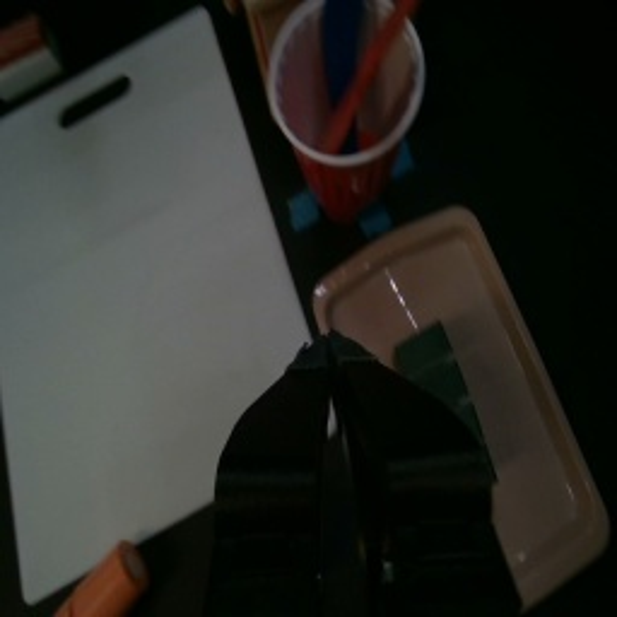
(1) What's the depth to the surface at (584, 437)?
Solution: It's 28.4 cm away.
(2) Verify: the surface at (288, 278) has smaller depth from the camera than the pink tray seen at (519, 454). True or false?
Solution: False.
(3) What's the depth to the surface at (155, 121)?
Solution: 39.5 cm.
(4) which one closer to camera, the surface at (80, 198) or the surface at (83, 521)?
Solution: Pretty sure it's the surface at (83, 521).
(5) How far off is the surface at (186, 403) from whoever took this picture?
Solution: Roughly 32.3 cm from the viewpoint.
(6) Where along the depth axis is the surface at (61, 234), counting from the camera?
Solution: I'd say 37.5 cm.
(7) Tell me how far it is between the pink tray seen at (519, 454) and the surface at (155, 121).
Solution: Close to 41.2 cm.
